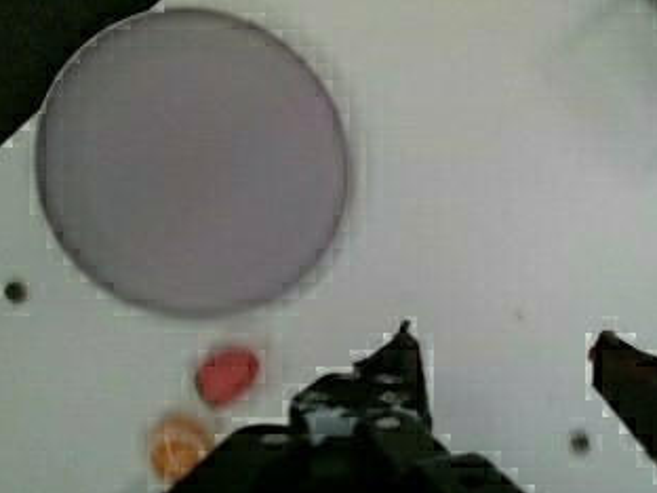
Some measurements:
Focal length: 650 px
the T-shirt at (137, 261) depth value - not in view
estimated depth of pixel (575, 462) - 0.51 metres
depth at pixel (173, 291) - 0.53 metres
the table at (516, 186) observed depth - 0.52 metres
